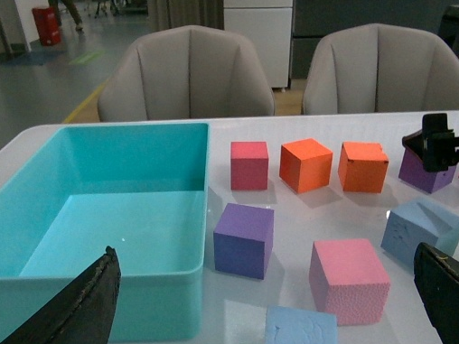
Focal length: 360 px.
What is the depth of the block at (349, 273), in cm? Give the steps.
True span ≈ 8.5 cm
Opposite edges: (348, 239), (351, 324)
Span in the image = √((351 - 348)² + (324 - 239)²) = 85 px
Distance = focal length × true span / span in the image = 360 × 8.5 / 85 = 36.0 cm
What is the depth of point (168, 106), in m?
1.064
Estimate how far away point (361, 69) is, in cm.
104.2
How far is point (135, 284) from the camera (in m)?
0.299
